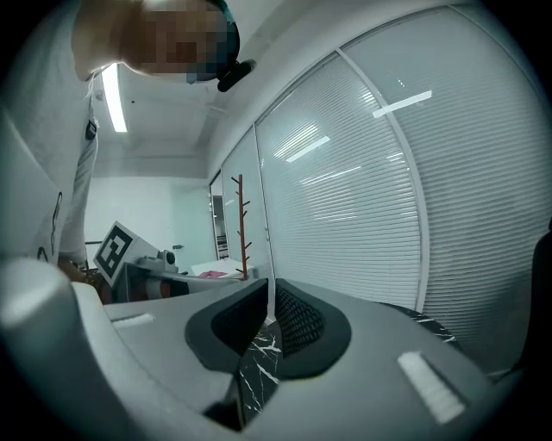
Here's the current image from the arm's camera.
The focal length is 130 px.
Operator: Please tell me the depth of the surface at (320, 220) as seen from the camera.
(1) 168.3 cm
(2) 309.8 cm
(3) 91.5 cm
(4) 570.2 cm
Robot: (3)
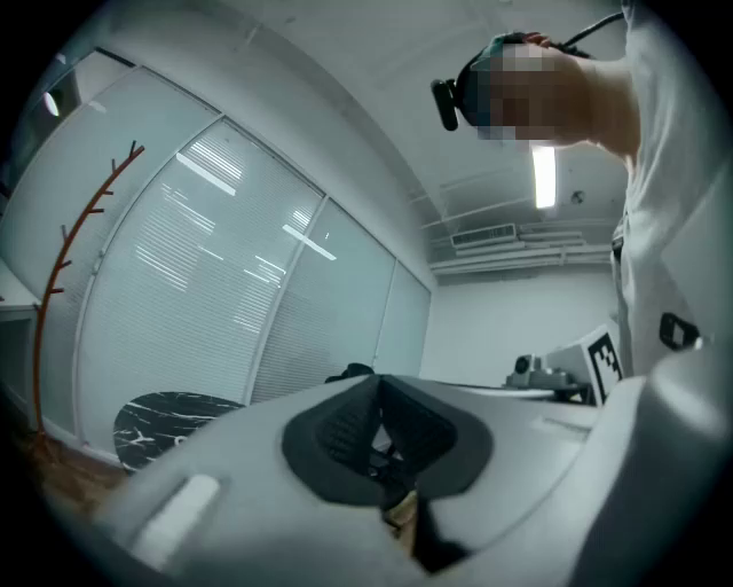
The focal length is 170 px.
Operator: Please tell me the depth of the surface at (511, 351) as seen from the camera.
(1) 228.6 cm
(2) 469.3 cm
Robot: (1)
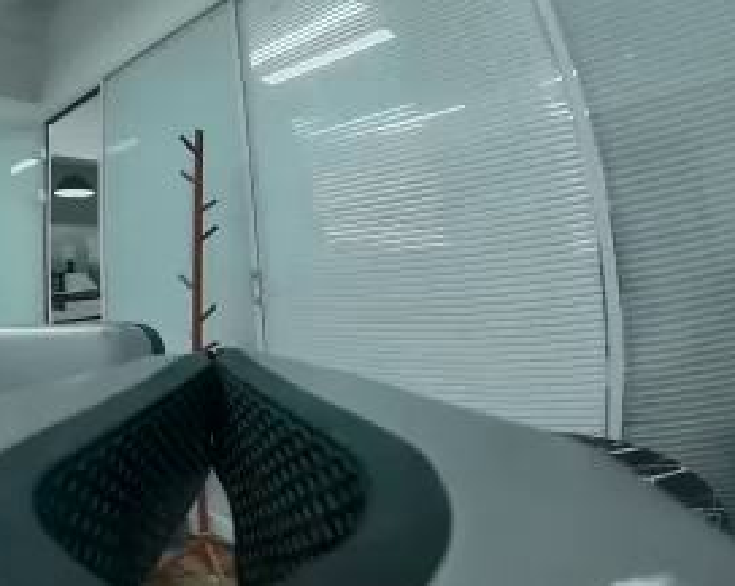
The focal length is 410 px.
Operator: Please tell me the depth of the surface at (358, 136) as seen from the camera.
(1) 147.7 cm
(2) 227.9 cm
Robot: (1)
